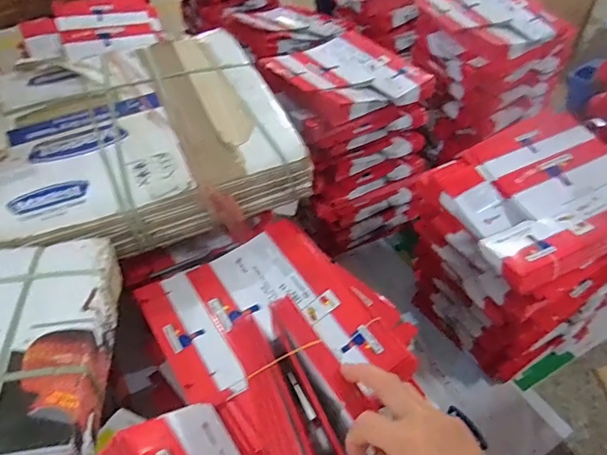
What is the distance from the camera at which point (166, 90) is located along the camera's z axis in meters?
0.899

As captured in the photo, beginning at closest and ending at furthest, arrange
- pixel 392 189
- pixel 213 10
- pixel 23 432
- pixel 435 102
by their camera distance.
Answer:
pixel 23 432 < pixel 392 189 < pixel 435 102 < pixel 213 10

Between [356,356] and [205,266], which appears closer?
[356,356]

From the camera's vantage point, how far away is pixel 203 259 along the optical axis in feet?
3.011

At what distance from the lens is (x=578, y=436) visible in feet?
3.160

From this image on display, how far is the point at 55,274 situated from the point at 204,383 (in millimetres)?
257

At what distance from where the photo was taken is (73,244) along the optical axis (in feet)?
2.214

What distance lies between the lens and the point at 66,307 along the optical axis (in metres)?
0.598

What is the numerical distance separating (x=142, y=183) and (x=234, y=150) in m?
0.163

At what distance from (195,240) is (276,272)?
0.217m

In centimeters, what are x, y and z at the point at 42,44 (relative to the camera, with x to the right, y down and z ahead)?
(-69.5, -48.5, 126.2)

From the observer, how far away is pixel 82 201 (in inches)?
28.86

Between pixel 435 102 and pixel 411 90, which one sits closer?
pixel 411 90

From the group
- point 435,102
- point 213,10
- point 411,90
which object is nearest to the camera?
point 411,90

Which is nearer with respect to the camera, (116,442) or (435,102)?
(116,442)

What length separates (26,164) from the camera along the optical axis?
77.3 centimetres

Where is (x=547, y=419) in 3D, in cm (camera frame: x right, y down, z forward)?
(56.4, 44.3, 100.3)

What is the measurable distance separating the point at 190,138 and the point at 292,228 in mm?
238

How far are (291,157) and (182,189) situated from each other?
0.196 metres

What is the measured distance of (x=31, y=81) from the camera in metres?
0.943

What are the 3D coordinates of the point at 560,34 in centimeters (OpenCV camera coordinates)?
(71.0, -53.2, 125.9)

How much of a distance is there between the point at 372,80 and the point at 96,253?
751 mm

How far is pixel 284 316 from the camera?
0.426 metres
